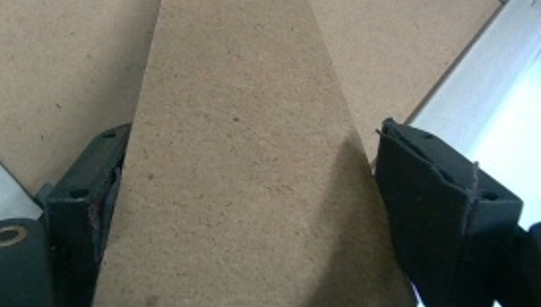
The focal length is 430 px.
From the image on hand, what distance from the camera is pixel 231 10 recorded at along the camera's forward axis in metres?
0.126

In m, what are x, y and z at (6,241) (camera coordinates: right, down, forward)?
(-0.040, 0.014, 0.062)

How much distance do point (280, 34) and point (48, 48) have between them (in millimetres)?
85

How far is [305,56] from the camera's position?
11.6 cm

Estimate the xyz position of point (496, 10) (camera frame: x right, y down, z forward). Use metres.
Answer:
(0.110, -0.070, 0.220)

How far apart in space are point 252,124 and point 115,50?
0.083 metres

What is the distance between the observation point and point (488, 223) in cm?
7.2

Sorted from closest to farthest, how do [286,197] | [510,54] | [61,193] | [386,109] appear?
[61,193]
[286,197]
[386,109]
[510,54]

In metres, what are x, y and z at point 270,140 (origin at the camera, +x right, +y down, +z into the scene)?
(0.000, -0.003, 0.095)

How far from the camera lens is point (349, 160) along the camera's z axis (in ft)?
0.321

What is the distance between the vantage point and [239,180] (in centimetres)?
8.8

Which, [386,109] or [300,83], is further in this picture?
[386,109]

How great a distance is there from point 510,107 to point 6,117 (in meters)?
0.207

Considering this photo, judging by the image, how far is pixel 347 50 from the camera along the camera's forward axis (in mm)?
183

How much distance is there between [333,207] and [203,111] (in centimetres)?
3.5

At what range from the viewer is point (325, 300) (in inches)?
3.19

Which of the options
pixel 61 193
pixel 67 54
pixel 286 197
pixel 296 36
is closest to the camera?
pixel 61 193

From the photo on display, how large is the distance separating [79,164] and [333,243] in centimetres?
5.2

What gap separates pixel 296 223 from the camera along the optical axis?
87 millimetres

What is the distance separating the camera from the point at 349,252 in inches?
3.44

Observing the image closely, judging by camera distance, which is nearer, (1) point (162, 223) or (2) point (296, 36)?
(1) point (162, 223)

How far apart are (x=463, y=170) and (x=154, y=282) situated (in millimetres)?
58

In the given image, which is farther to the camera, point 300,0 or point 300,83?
point 300,0
